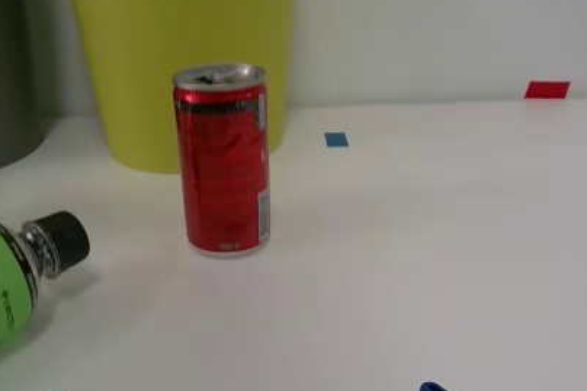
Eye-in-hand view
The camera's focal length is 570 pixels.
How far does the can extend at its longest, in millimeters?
109 mm end to end.
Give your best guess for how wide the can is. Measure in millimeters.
roughly 49 mm
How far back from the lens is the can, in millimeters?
About 308 mm.
